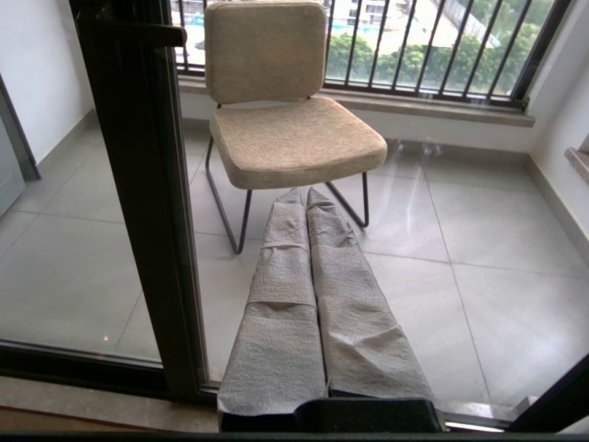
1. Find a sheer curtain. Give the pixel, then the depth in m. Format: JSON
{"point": null, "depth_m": null}
